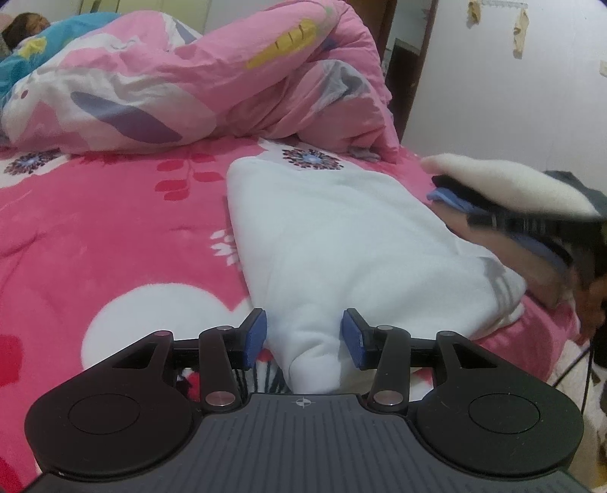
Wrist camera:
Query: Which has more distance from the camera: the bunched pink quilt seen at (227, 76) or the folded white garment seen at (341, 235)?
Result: the bunched pink quilt
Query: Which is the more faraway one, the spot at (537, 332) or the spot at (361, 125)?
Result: the spot at (361, 125)
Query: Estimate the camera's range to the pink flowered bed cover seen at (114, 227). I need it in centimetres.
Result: 22.6 cm
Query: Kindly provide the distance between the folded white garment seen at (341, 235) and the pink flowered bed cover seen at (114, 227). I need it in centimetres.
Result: 21.0 cm
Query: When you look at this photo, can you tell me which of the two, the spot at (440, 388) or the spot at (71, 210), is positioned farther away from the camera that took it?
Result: the spot at (71, 210)
